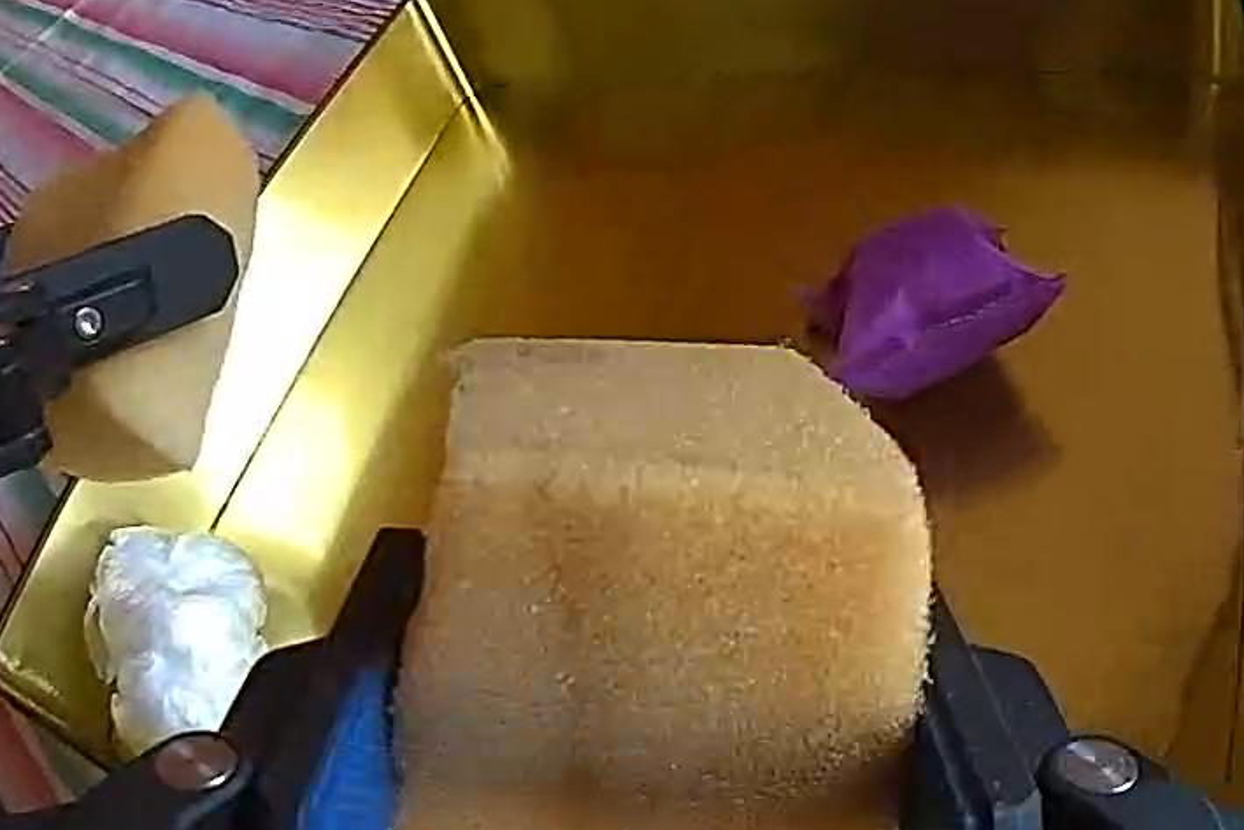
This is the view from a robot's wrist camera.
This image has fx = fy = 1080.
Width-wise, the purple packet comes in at 5 cm.
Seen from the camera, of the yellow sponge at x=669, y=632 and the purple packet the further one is the purple packet.
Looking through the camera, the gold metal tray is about 36 cm away.
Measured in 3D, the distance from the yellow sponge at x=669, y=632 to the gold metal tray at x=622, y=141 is 28 cm.
